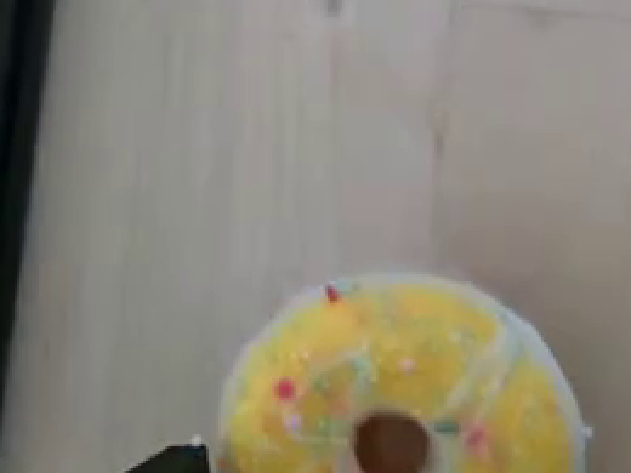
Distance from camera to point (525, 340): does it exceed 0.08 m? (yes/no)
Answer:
yes
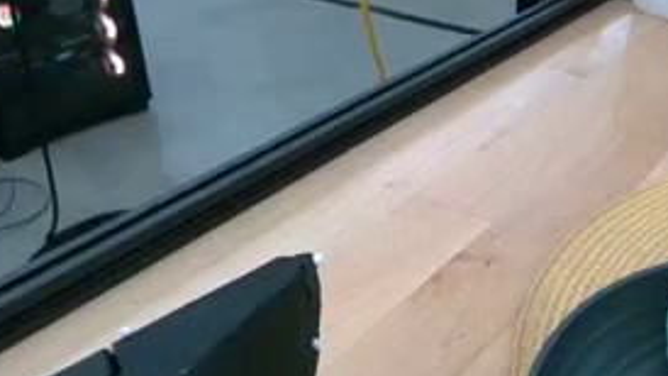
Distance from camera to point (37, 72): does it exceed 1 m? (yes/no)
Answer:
yes
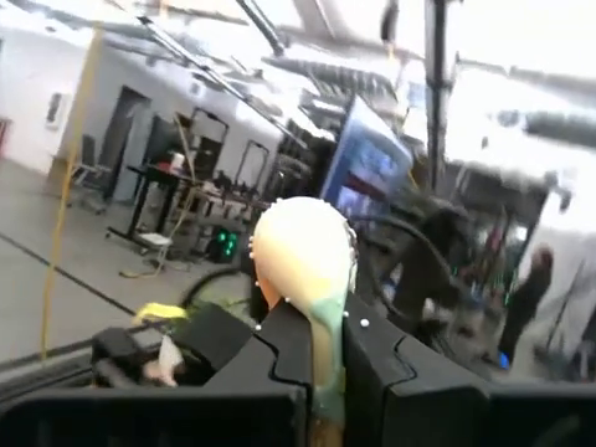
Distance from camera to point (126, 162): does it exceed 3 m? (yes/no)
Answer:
yes
